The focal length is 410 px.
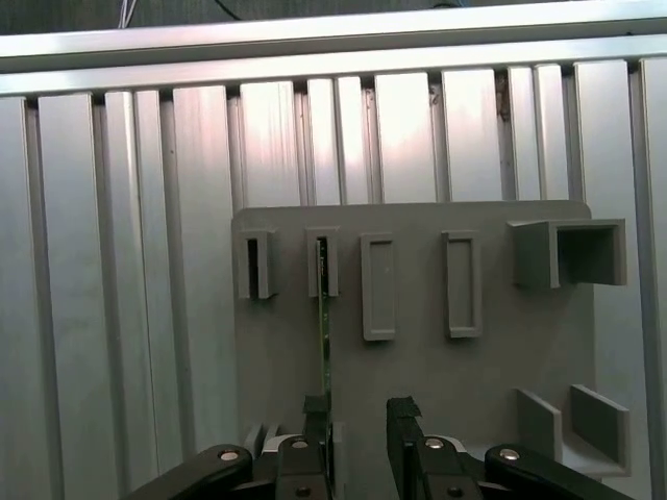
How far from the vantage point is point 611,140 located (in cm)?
24.2

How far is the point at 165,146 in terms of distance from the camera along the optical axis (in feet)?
0.801

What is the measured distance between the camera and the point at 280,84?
0.241m

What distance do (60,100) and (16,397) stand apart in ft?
0.577

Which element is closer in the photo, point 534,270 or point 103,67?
point 534,270

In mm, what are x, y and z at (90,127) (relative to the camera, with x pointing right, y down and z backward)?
(-142, -75, -240)

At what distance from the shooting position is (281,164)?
24.1 cm

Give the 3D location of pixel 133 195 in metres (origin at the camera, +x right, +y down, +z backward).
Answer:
(-0.116, -0.036, -0.241)

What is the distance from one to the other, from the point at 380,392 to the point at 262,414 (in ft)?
0.225

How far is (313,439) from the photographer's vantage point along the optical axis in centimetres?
11.5

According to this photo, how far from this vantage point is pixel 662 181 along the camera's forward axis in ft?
0.795

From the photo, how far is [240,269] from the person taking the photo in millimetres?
215

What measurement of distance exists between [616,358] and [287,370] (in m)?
0.193

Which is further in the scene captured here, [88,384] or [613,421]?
[88,384]

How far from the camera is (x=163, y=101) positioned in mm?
245

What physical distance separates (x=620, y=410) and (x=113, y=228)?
0.940ft

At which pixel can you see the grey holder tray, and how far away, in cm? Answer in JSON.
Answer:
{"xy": [418, 374], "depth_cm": 23.4}
